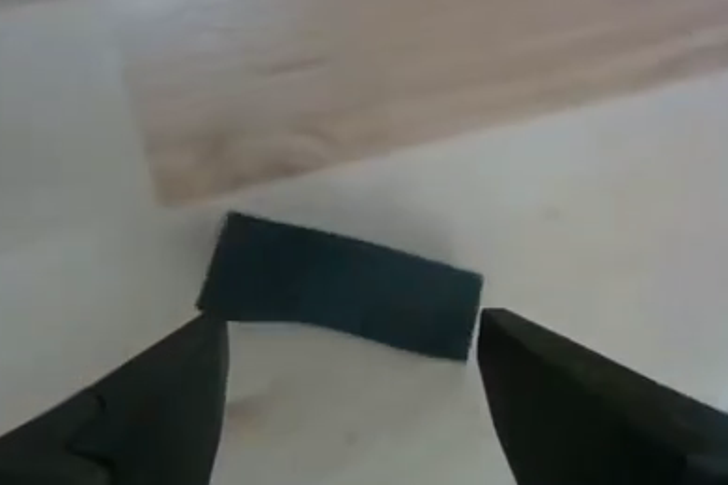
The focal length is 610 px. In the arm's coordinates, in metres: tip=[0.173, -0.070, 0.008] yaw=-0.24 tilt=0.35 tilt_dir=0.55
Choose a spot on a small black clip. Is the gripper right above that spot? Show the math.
Small black clip: at (338, 288)
Where the gripper would land: (333, 313)
Gap right in the image ≈ 0.001 m
Gap up in the image ≈ 0.004 m
Image right, in the arm's axes = (cos(yaw), sin(yaw)) = (cos(-0.24), sin(-0.24)) = (0.971, -0.238)
Image up, in the arm's axes = (-sin(yaw), cos(yaw)) = (0.238, 0.971)
Move = gap right * image right + gap up * image up = 0.001 * (0.971, -0.238) + 0.004 * (0.238, 0.971) = (0.002, 0.004) m
Target = tip + move = (0.173, -0.070) + (0.002, 0.004) = (0.175, -0.066) m
Length of the move = sqrt(0.002^2 + 0.004^2) = 0.004 m
Lined up (within 0.02 m)? 0.004 < 0.02, so yes
